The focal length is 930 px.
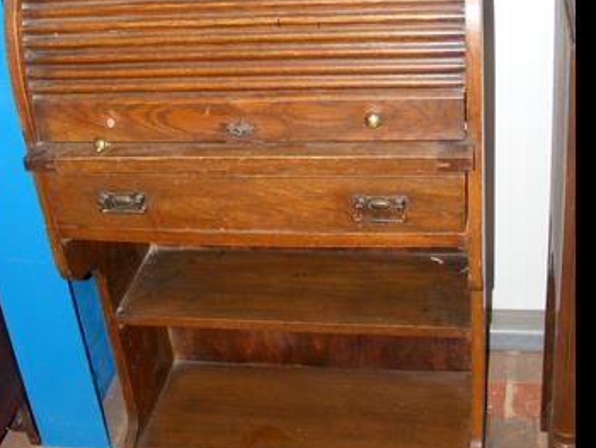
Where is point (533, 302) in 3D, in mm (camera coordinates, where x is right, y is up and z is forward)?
(738, -244, 2932)

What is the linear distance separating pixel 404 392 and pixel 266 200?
0.91m

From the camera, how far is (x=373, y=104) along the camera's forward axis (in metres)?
1.85

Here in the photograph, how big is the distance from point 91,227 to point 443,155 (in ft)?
2.69

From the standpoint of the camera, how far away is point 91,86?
76.9 inches

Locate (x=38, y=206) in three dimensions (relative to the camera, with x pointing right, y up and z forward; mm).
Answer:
(-667, 44, 2367)

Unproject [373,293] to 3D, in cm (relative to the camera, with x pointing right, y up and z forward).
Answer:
(19, -18, 237)

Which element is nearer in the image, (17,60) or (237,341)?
(17,60)

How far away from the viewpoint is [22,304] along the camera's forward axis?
8.31 feet

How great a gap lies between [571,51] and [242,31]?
2.10 feet

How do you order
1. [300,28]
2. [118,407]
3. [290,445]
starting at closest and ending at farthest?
[300,28] < [290,445] < [118,407]

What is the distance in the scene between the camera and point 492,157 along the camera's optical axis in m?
2.67

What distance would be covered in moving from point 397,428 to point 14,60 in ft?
4.50

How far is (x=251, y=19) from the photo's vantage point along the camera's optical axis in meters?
1.85

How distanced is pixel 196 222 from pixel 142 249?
1.96 feet

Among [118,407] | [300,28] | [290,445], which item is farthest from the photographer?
[118,407]

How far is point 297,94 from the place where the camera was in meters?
1.87

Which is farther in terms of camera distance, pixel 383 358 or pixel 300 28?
pixel 383 358

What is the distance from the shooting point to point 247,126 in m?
1.92

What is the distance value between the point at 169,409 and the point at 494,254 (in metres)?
1.08

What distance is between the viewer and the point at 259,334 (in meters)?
2.74

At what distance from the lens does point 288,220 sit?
6.55 ft

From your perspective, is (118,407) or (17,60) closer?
(17,60)
